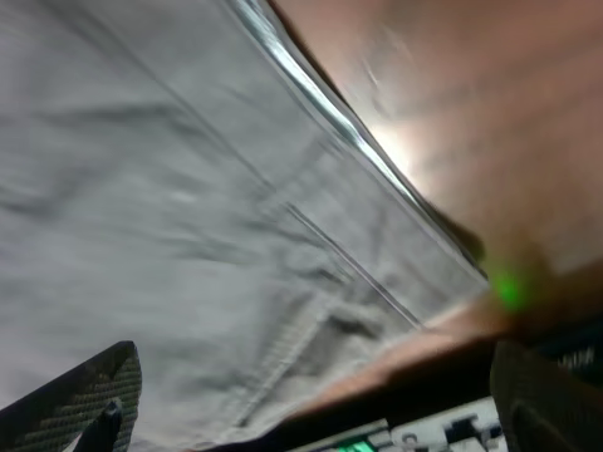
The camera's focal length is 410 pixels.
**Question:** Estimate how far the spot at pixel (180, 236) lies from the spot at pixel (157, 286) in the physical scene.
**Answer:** Around 35 mm

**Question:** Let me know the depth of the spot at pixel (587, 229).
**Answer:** Around 187 mm

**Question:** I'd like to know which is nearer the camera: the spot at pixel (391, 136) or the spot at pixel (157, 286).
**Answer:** The spot at pixel (391, 136)

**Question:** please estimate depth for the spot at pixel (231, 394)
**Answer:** Around 247 mm

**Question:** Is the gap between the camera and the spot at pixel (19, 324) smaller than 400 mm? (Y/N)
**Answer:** Y

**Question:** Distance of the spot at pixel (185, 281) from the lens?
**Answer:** Around 200 mm

